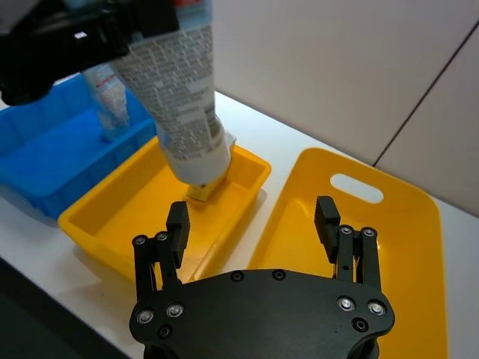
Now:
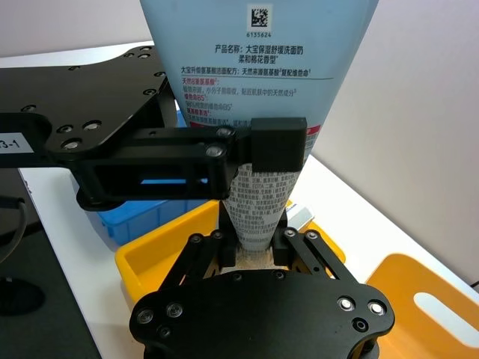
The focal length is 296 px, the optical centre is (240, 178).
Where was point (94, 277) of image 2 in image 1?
[44, 255]
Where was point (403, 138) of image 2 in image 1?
[293, 54]
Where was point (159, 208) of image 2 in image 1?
[88, 171]
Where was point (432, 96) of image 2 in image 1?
[306, 8]
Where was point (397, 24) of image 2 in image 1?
out of view
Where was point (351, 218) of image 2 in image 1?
[268, 136]
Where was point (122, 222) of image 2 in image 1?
[54, 192]
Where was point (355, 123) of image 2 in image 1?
[250, 50]
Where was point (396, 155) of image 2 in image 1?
[291, 70]
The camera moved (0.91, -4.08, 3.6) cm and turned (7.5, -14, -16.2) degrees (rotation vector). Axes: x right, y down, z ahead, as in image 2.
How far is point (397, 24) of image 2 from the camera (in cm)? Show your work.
In image 1: out of view, so can't triangulate
Estimated depth ≈ 42.5 cm
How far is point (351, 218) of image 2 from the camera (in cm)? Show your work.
In image 1: (268, 136)
Lens distortion: small
With the camera's turn undone = (268, 136) rotated by (-7.5, 14, 16.2) degrees = (349, 194)
Disparity in y = 194 − 218 = -24 px
Pixels from centre = 194 − 178 = 16 px
Depth = (focal length × move down − pixels from centre × move ahead) ÷ disparity = (296 × (-4.08) − 16 × 3.6) ÷ (-24) = (-1207.68 − 57.6) ÷ (-24) = -1265.28 ÷ (-24) = 52.7 cm
